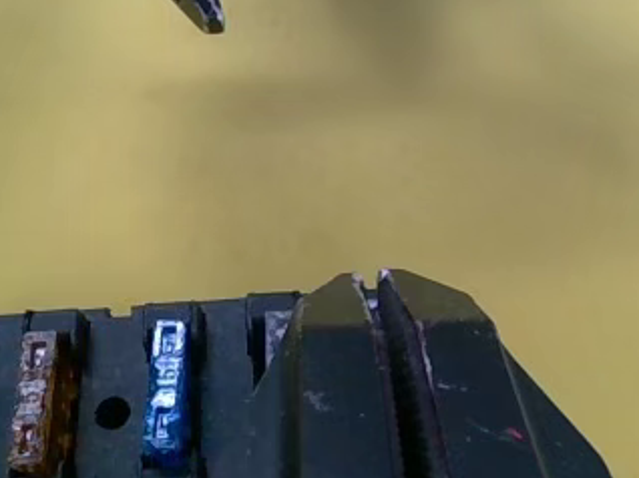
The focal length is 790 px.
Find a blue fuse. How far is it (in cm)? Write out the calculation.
Pixel: (167, 424)
Edge pixels: (166, 320), (166, 470)
Apparent span = 470 − 320 = 150 px
True span ≈ 2.3 cm
Depth = focal length × true span ÷ apparent span = 790 × 2.3 ÷ 150 = 12.1 cm
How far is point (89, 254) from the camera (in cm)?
16.3
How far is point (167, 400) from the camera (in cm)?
11.4
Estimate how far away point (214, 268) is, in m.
0.161
